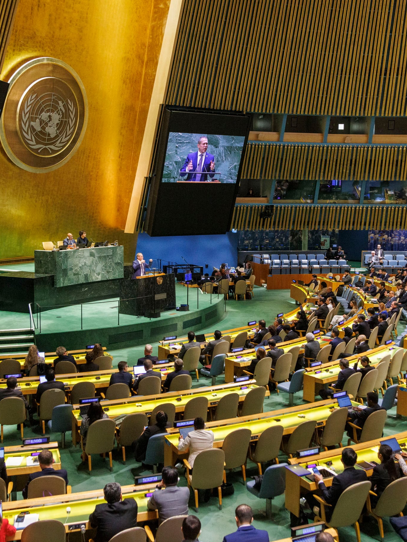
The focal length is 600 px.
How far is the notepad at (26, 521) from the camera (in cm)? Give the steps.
Edge pixels: (14, 526), (37, 513)
True span ≈ 22.8 cm
Span in pixels = √((37 - 14)² + (526 - 513)²) = 26 px
Depth = focal length × true span / span in pixels = 600 × 22.8 / 26 = 526.2 cm
